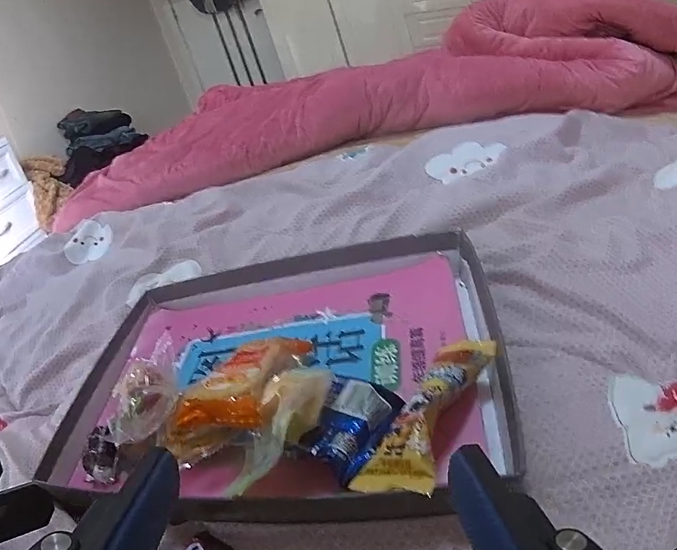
Work out how far the surface at (x=517, y=40) is from the camera's viewpoint.
A: 11.2 centimeters
B: 21.7 centimeters
C: 81.6 centimeters
D: 42.1 centimeters
C
Of the surface at (x=523, y=456) and the surface at (x=259, y=273), which one is farther from the camera?
A: the surface at (x=523, y=456)
B: the surface at (x=259, y=273)
B
How far is the surface at (x=362, y=48) from me, looking through this camera?
A: 244.2 centimeters
B: 397.1 centimeters
A
Which is more close to camera, the surface at (x=517, y=262) or the surface at (x=349, y=1)?
A: the surface at (x=349, y=1)
B: the surface at (x=517, y=262)
B
Camera distance of the surface at (x=642, y=146)?
A: 45.4 centimeters
B: 24.6 centimeters
C: 13.3 centimeters
D: 83.6 centimeters
A
Estimate, in the real 3D scene, the distance from the surface at (x=517, y=262) to the surface at (x=523, y=456).
A: 40.9 centimeters
B: 18.2 centimeters
C: 61.3 centimeters
D: 27.3 centimeters
B
